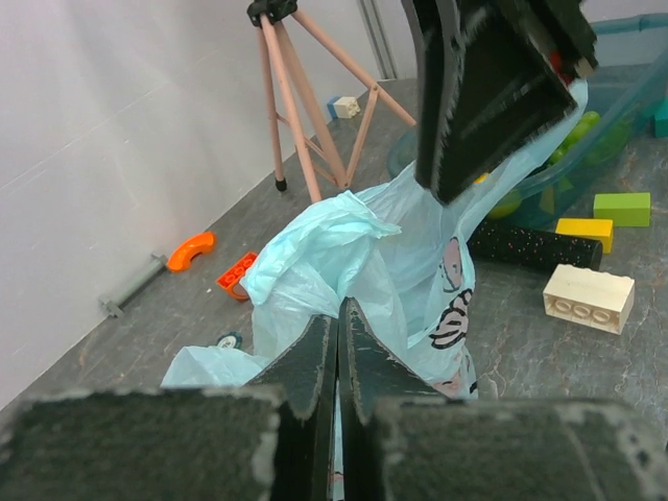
**Could you figure out which of the spot at pixel (x=508, y=140) and the spot at pixel (x=238, y=24) is farther away?**
the spot at pixel (x=238, y=24)

**Would you say the spot at pixel (x=229, y=334) lies more than 0.3 m from where the camera is? True or false?**
true

**Check whether the distance from the camera to the spot at pixel (x=129, y=171) is below 0.5 m. True or false?**
false

**Work out how far the spot at pixel (x=240, y=128) is from the camera's viewpoint.**
0.823 m

**Could you tell me how far apart the spot at pixel (x=508, y=140) and the spot at pixel (x=270, y=227) really are?**
0.552 m

**Checking: how far is the spot at pixel (x=270, y=227) from my camera right now?**
0.729 m

**What distance separates the spot at pixel (x=229, y=334) from the spot at pixel (x=240, y=128)?**
0.412 m

